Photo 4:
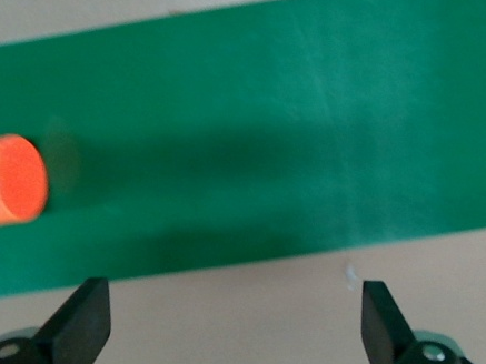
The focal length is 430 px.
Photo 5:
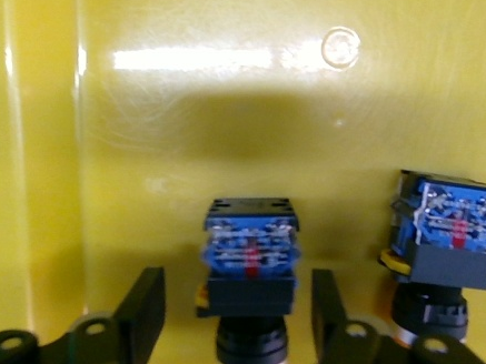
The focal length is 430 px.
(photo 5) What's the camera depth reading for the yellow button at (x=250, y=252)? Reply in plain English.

6.2 inches, roughly.

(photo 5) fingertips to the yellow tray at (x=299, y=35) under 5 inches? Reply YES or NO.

YES

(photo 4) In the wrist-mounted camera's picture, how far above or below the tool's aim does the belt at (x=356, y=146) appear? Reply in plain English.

1.7 inches up.

